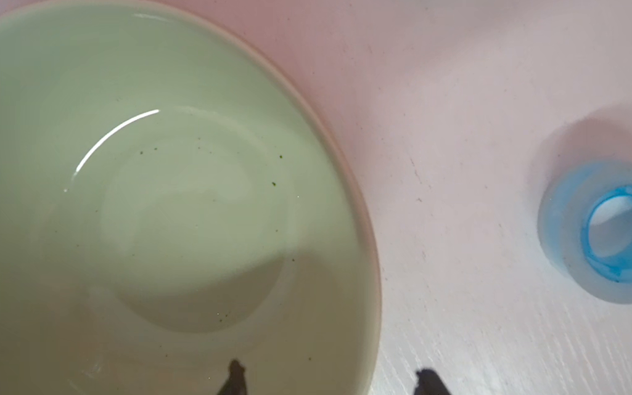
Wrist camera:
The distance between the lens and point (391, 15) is 0.164 m.
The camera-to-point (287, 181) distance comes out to 0.180 m.
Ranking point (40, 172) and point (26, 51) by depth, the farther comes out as point (40, 172).
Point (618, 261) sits 0.165 m from the camera.
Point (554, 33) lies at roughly 0.160 m from the camera.
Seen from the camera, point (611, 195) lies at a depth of 0.153 m.
